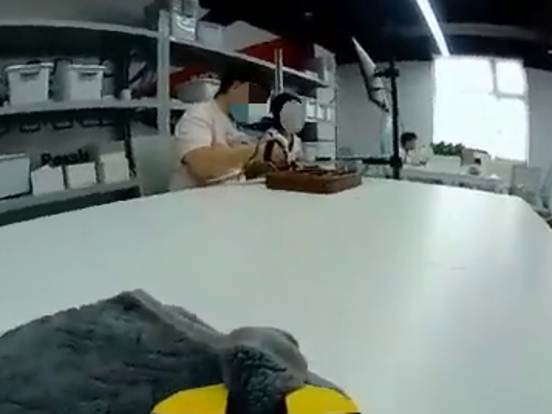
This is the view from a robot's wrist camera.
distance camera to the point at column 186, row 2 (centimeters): 243.3
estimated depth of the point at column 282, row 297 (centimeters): 33.6
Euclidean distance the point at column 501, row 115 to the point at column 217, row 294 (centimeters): 618.0
